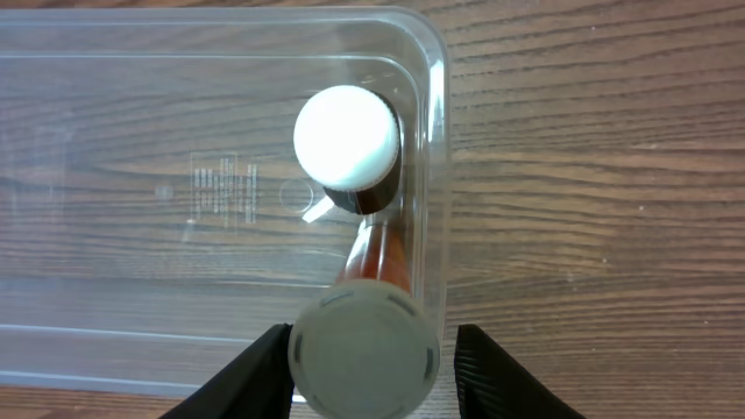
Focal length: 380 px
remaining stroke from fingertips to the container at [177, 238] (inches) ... 5.2
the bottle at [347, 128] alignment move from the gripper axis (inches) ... left 0.2, then up 1.9
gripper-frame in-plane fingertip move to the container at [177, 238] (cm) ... left 12.0, then down 4.3
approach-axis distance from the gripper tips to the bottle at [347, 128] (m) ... 0.031
